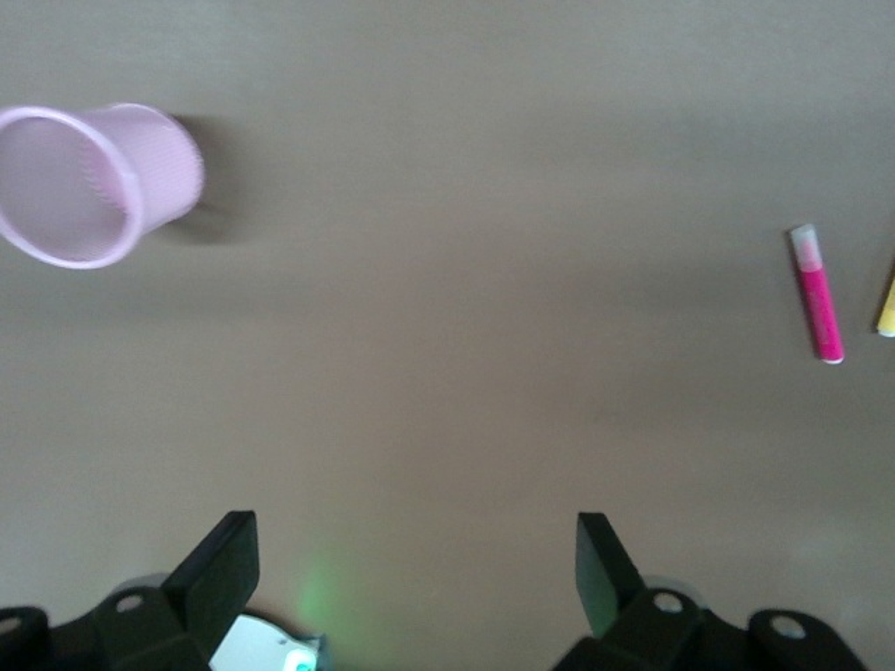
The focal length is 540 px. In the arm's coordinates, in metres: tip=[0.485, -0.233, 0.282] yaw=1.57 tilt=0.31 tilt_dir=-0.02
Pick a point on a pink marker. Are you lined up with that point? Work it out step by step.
Pink marker: at (818, 297)
Going straight down, the gripper lands at: (438, 279)
Error right in the picture ≈ 0.306 m
Error up in the picture ≈ -0.019 m
Picture right, in the arm's axes = (cos(yaw), sin(yaw)) = (cos(1.57), sin(1.57)) = (0.001, 1.000)
Picture up, in the arm's axes = (-sin(yaw), cos(yaw)) = (-1.000, 0.001)
Move = error right × picture right + error up × picture up = 0.306 × (0.001, 1.000) + (-0.019) × (-1.000, 0.001) = (0.019, 0.306) m
Target = tip + move = (0.485, -0.233) + (0.019, 0.306) = (0.504, 0.073) m
Distance to move = √(0.019² + 0.306²) = 0.307 m
Lined up (within 0.02 m)? 0.307 ≥ 0.02, so no
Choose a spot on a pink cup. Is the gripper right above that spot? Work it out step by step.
Pink cup: at (94, 178)
Going straight down, the gripper lands at: (438, 279)
Error right in the picture ≈ -0.240 m
Error up in the picture ≈ 0.085 m
Picture right, in the arm's axes = (cos(yaw), sin(yaw)) = (cos(1.57), sin(1.57)) = (0.001, 1.000)
Picture up, in the arm's axes = (-sin(yaw), cos(yaw)) = (-1.000, 0.001)
Move = error right × picture right + error up × picture up = -0.240 × (0.001, 1.000) + 0.085 × (-1.000, 0.001) = (-0.085, -0.240) m
Target = tip + move = (0.485, -0.233) + (-0.085, -0.240) = (0.400, -0.473) m
Distance to move = √((-0.085)² + (-0.240)²) = 0.255 m
Lined up (within 0.02 m)? 0.255 ≥ 0.02, so no
